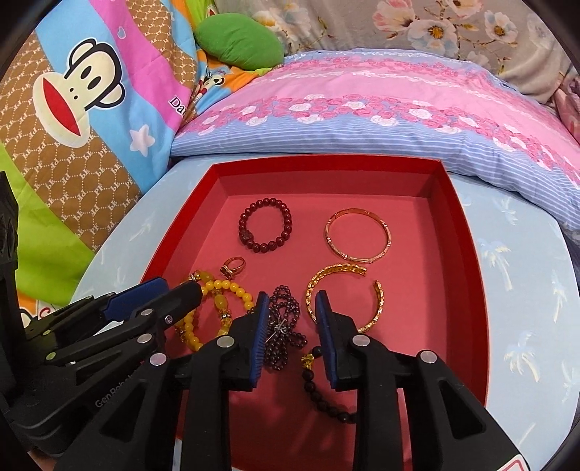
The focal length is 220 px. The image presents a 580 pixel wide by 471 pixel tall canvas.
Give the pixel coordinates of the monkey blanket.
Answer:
(72,162)

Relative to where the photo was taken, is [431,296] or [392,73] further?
[392,73]

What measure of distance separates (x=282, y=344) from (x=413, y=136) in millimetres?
254

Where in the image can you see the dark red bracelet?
[265, 225]

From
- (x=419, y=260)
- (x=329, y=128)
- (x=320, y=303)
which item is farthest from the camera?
(x=329, y=128)

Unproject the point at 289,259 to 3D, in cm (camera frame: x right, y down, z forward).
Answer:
(-0.2, 1.3, 19.3)

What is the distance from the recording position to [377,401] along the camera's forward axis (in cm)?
4.8

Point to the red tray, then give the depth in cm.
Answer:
(467, 254), 11.5 cm

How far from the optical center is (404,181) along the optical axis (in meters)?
0.192

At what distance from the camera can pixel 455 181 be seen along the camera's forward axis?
206mm

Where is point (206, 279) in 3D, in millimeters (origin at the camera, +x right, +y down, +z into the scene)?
(-76, 32, 190)

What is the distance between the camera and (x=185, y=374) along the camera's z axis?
0.064 m

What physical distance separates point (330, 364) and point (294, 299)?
9.3cm

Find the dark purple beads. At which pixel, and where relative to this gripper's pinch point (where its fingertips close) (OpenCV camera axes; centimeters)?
[281, 326], offset (-0.8, 2.0, 1.8)

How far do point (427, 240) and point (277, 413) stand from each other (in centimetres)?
18.2

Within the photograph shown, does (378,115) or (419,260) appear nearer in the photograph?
(419,260)

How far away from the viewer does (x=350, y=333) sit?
0.086 metres

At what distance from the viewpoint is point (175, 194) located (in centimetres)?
31.2

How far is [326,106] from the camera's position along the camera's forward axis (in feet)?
1.015

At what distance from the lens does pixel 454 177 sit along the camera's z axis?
0.210m

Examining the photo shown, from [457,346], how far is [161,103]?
55.9 centimetres
